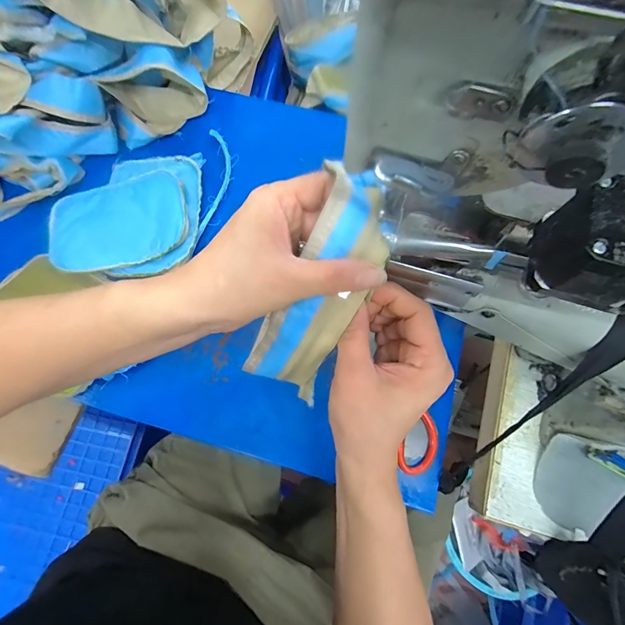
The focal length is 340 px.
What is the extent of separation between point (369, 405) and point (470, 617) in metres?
1.033

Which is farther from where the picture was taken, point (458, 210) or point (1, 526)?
point (1, 526)

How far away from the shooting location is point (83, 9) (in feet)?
1.476

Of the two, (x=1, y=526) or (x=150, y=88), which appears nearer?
(x=150, y=88)

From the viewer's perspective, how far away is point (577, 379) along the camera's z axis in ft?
0.840

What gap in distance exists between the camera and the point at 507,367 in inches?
15.14

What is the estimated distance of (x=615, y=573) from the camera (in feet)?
0.919

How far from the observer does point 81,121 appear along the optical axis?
0.487m

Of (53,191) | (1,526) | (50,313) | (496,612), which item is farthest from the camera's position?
(496,612)

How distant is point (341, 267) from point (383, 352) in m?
0.102

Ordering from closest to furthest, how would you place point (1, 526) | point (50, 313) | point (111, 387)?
1. point (50, 313)
2. point (111, 387)
3. point (1, 526)

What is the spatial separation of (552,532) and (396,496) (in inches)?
8.52

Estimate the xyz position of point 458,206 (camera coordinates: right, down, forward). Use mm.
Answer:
(100, -73, 235)

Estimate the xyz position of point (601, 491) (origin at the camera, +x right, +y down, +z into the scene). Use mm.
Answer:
(286, 177, 339)

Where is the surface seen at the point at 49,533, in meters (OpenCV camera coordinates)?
(-0.522, 0.438, 0.678)

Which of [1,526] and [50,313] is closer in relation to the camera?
[50,313]

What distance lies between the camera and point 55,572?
15.85 inches

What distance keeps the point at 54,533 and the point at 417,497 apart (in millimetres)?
728

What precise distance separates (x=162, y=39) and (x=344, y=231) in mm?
536

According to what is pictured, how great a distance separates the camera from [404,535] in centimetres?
24.8

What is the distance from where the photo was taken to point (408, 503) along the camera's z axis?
416 millimetres

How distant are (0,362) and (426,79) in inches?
11.05

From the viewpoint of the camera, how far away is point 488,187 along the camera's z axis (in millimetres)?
148
